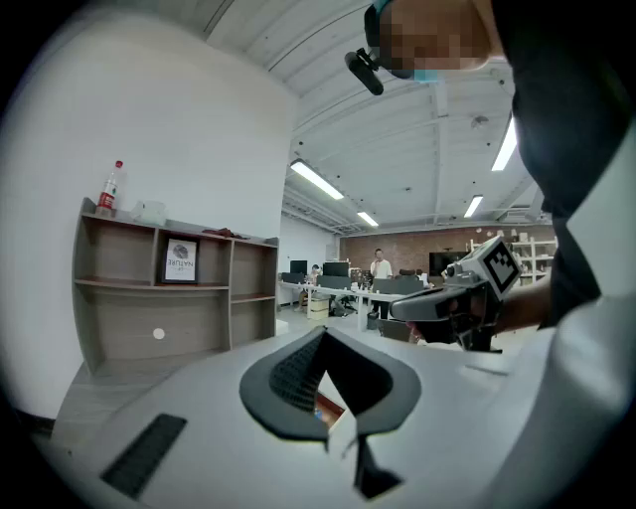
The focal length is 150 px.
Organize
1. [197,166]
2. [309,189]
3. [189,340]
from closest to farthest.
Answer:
[189,340] → [197,166] → [309,189]

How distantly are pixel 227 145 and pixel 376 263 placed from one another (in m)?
2.935

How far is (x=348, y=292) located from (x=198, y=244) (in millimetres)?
2378

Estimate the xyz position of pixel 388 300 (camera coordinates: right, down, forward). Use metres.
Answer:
(1.071, 0.734, 2.170)

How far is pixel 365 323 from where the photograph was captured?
8.657 ft

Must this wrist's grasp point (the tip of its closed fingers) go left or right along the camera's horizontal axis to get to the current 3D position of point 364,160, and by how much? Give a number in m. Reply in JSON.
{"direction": "right", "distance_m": 0.707}

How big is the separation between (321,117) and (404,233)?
13.599ft

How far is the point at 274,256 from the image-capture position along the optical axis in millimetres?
823

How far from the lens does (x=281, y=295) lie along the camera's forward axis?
394.1 cm

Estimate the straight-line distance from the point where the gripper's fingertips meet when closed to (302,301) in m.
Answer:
3.781

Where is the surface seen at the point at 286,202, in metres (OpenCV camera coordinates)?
(-0.838, -1.321, 3.681)

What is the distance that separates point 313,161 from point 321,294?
2.698 meters

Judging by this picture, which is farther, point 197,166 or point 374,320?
point 374,320

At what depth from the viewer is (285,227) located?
391.0cm

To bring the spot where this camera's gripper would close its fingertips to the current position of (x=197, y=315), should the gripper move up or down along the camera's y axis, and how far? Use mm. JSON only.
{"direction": "down", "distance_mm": 238}

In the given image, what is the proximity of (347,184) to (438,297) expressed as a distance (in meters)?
3.098

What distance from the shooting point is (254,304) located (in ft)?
2.673

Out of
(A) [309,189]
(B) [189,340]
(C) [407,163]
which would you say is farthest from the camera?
(A) [309,189]

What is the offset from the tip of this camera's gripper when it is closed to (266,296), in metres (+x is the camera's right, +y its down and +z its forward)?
(-0.292, 0.179, 0.658)

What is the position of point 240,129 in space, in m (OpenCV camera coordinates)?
(-0.500, -0.793, 0.731)

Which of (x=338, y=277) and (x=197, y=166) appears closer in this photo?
(x=197, y=166)

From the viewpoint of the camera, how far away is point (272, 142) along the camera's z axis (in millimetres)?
930

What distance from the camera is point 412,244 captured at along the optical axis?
4.249 meters

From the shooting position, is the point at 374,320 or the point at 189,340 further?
the point at 374,320

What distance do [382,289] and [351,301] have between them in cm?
166.5

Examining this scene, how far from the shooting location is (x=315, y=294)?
130.31 inches

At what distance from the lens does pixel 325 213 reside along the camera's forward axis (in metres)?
3.969
